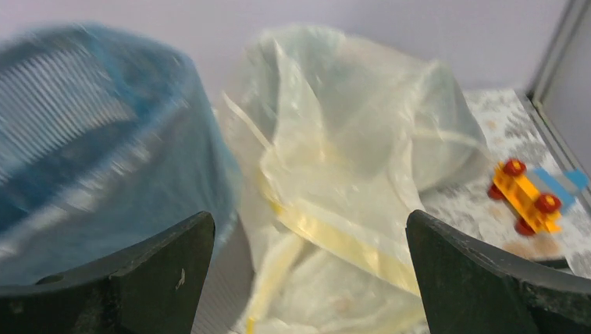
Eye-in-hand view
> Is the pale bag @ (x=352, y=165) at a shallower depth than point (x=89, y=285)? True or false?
False.
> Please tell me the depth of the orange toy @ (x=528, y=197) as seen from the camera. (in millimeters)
420 millimeters.
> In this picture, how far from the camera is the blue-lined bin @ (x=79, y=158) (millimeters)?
412 millimeters.
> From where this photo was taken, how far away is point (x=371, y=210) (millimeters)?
399 millimeters.
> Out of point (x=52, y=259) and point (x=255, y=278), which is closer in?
Point (x=52, y=259).
